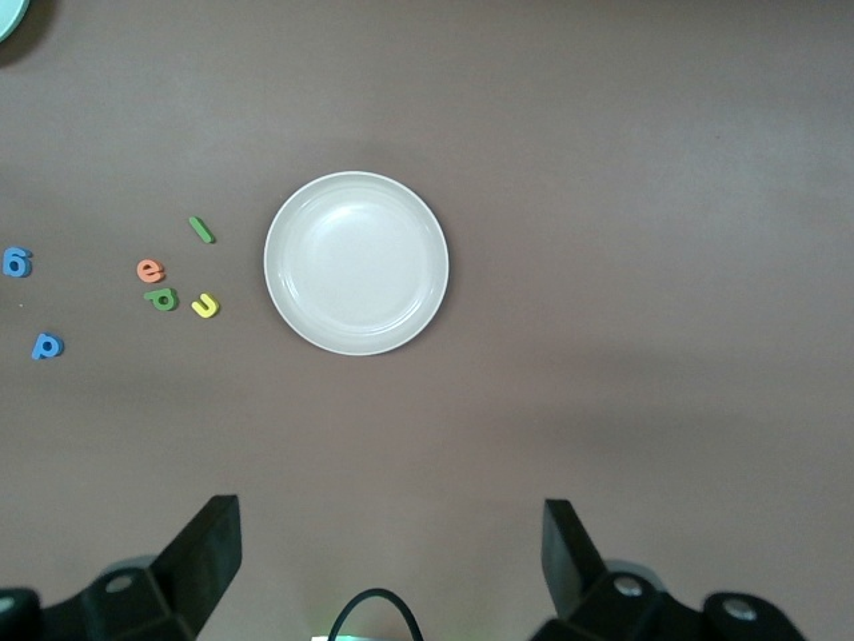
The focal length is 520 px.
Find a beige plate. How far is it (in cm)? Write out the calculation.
Position in the image: (358, 263)
Endpoints: (263, 263), (450, 263)
Size in the image = 450 - 263 = 187 px
Physical size: about 20.1 cm
Distance = focal length * physical size / size in the image = 520 * 20.1 / 187 = 55.9 cm
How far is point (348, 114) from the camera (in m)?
0.549
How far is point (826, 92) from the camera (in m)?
0.548
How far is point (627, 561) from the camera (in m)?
0.657
